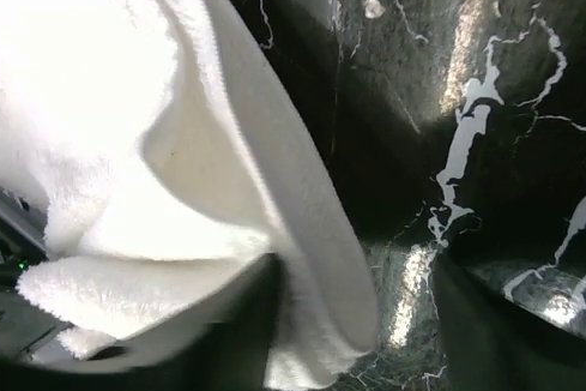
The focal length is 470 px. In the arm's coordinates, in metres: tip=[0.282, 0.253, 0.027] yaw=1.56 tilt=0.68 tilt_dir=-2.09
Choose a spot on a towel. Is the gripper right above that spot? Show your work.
Towel: at (133, 110)
Where the gripper would land: (355, 264)
Offset right in the picture: about -0.085 m
Offset up in the picture: about 0.037 m
Picture right, in the arm's axes = (cos(yaw), sin(yaw)) = (cos(1.56), sin(1.56)) = (0.011, 1.000)
Picture up, in the arm's axes = (-sin(yaw), cos(yaw)) = (-1.000, 0.011)
Move = offset right * picture right + offset up * picture up = -0.085 * (0.011, 1.000) + 0.037 * (-1.000, 0.011) = (-0.038, -0.085) m
Target = tip + move = (0.282, 0.253) + (-0.038, -0.085) = (0.244, 0.168) m
Distance to move = sqrt((-0.038)^2 + (-0.085)^2) = 0.093 m
Lined up (within 0.02 m)? 0.093 >= 0.02, so no
